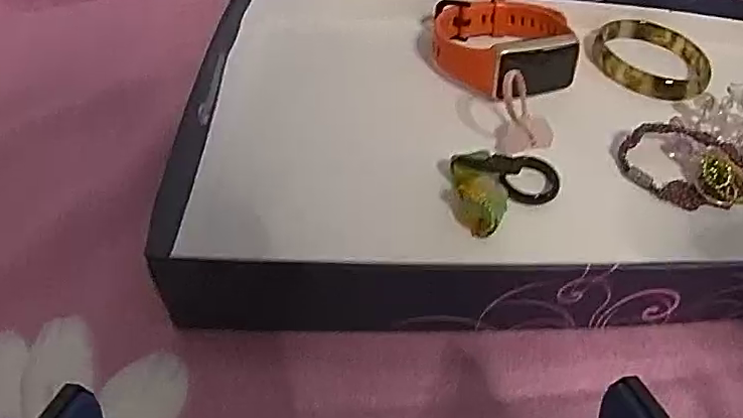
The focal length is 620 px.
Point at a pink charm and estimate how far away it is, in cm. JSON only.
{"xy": [525, 133], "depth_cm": 22.3}
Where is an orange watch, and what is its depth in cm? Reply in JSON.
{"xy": [547, 51], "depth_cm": 23.9}
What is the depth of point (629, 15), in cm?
28.9
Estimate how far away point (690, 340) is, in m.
0.169
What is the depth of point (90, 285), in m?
0.186
